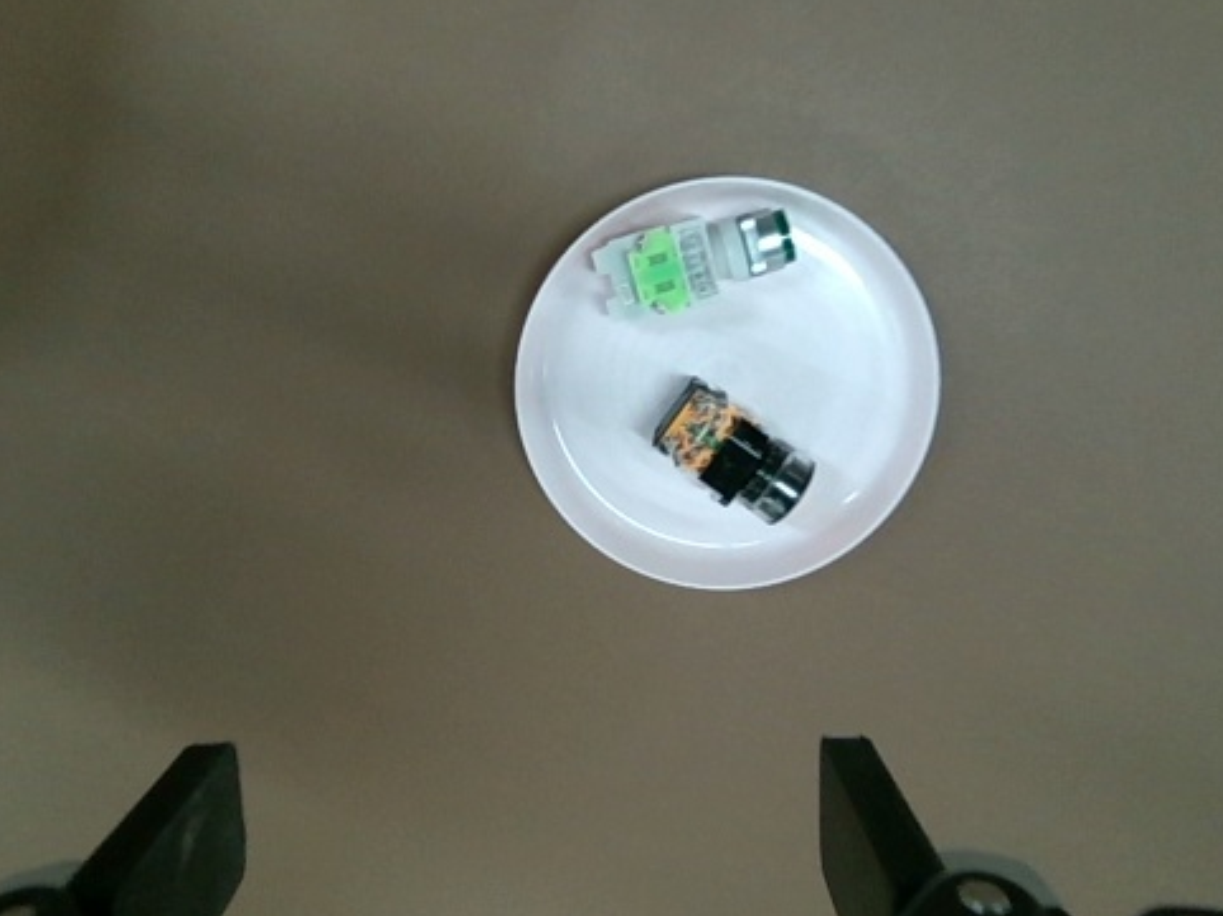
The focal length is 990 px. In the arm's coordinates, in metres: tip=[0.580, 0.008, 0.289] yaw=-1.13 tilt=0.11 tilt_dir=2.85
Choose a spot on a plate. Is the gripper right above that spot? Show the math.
Plate: pixel (823, 346)
Spot straight below the gripper: (612, 403)
Offset right in the image: about 0.094 m
Offset up in the image: about 0.026 m
Image right, in the arm's axes = (cos(yaw), sin(yaw)) = (cos(-1.13), sin(-1.13)) = (0.427, -0.904)
Image up, in the arm's axes = (-sin(yaw), cos(yaw)) = (0.904, 0.427)
Move = offset right * image right + offset up * image up = 0.094 * (0.427, -0.904) + 0.026 * (0.904, 0.427) = (0.064, -0.074) m
Goal = tip + move = (0.580, 0.008) + (0.064, -0.074) = (0.644, -0.066) m
Length of the move = sqrt(0.064^2 + (-0.074)^2) = 0.098 m
Lined up (within 0.02 m)? 0.098 >= 0.02, so no
